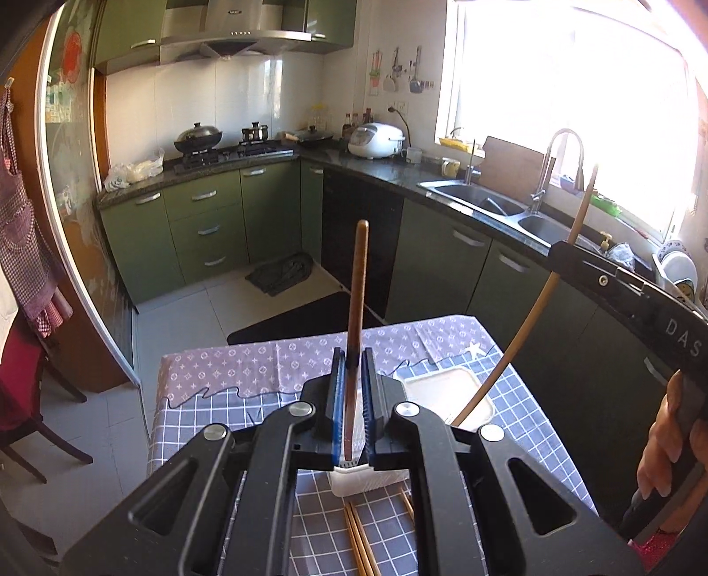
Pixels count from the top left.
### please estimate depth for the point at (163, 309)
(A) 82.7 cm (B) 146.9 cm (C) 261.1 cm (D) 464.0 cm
B

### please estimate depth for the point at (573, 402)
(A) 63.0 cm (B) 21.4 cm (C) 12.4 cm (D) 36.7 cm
A

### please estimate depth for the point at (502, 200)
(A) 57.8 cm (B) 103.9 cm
B

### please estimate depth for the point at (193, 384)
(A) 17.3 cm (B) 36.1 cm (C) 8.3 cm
B

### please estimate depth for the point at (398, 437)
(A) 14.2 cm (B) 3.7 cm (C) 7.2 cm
C

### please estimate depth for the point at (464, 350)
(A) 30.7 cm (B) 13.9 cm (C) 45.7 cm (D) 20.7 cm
C

